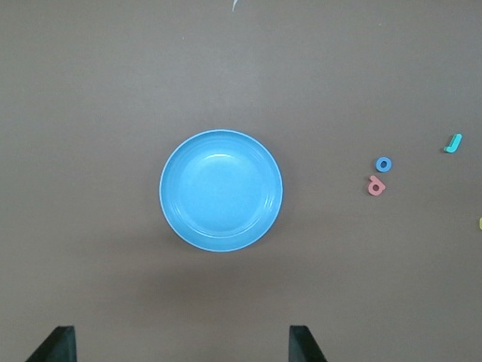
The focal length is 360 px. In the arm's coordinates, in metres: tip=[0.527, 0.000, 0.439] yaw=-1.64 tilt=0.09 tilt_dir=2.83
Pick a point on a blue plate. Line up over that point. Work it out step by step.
Blue plate: at (220, 182)
Spot straight below the gripper: (206, 187)
Gap right in the image ≈ 0.025 m
Gap up in the image ≈ 0.008 m
Image right, in the arm's axes = (cos(yaw), sin(yaw)) = (cos(-1.64), sin(-1.64)) = (-0.069, -0.998)
Image up, in the arm's axes = (-sin(yaw), cos(yaw)) = (0.998, -0.069)
Move = gap right * image right + gap up * image up = 0.025 * (-0.069, -0.998) + 0.008 * (0.998, -0.069) = (0.006, -0.026) m
Goal = tip + move = (0.527, 0.000) + (0.006, -0.026) = (0.533, -0.026) m
Distance to move = sqrt(0.006^2 + (-0.026)^2) = 0.027 m
Lined up to begin with (within 0.02 m)? 0.027 >= 0.02, so no
